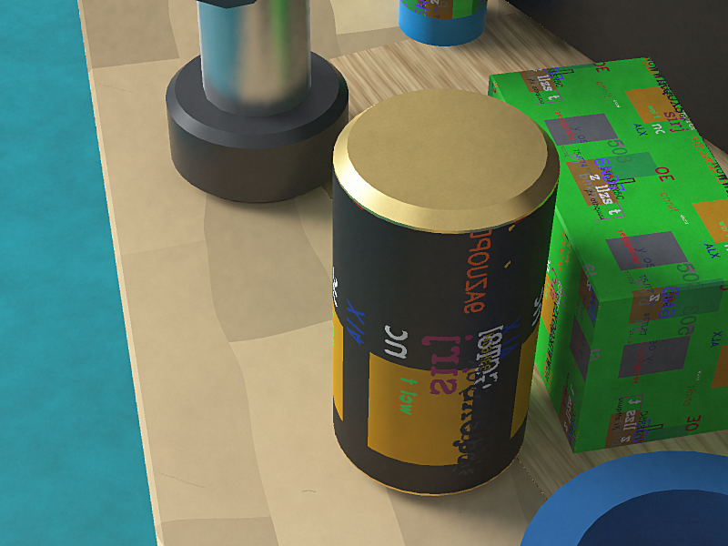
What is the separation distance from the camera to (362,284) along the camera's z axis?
0.420 metres

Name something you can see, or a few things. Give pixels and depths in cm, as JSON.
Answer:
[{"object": "box", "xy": [629, 257], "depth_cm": 45.5}]

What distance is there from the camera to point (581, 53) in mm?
654

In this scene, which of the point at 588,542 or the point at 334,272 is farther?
the point at 334,272

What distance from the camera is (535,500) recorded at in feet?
1.557

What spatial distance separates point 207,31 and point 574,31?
7.28 inches

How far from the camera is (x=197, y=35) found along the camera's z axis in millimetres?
679

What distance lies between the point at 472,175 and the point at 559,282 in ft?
0.285

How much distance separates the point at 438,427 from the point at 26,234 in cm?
131.8

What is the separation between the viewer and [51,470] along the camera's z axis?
142.7 centimetres

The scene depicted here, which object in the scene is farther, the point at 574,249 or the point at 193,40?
the point at 193,40

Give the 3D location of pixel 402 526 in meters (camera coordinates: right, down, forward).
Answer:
(0.013, 0.082, 0.466)

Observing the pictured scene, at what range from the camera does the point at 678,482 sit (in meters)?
0.419

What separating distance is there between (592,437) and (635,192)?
0.084 m

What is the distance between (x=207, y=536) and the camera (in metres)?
0.462

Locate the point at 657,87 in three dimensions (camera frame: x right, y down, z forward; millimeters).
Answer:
(107, -68, 525)

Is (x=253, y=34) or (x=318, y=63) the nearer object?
(x=253, y=34)

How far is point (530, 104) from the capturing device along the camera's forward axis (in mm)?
516
